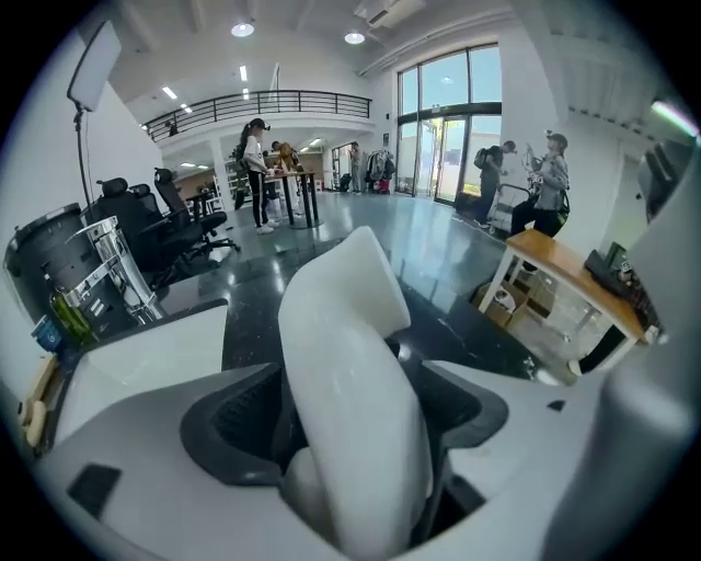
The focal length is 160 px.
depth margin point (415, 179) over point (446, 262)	3.3m.
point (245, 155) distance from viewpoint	1.5m.
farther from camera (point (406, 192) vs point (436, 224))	Point (406, 192).
